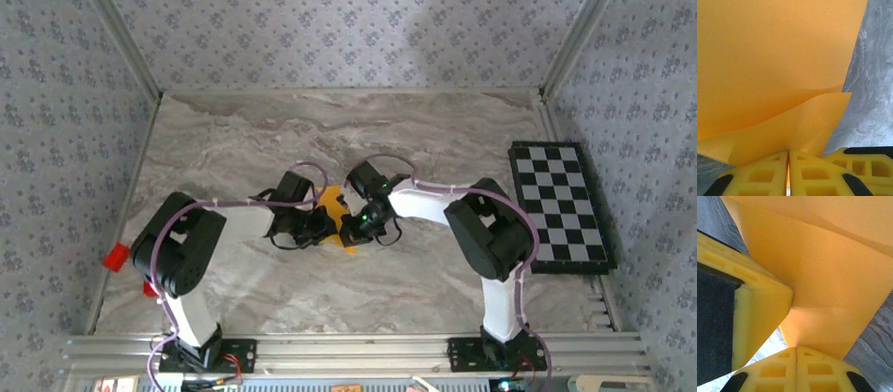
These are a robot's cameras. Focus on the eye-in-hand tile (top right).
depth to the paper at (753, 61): 57 millimetres
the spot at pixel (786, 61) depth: 68 millimetres
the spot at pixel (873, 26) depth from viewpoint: 108 millimetres
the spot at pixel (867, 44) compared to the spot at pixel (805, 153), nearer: The spot at pixel (805, 153)
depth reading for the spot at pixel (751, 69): 58 millimetres
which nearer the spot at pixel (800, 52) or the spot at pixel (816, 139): The spot at pixel (800, 52)
